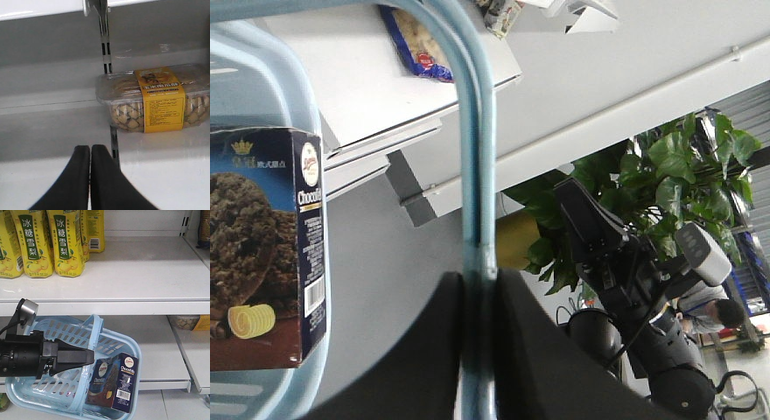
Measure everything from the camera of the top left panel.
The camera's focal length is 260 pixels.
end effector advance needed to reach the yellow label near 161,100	339 millimeters.
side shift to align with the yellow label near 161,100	132 millimeters to the right.
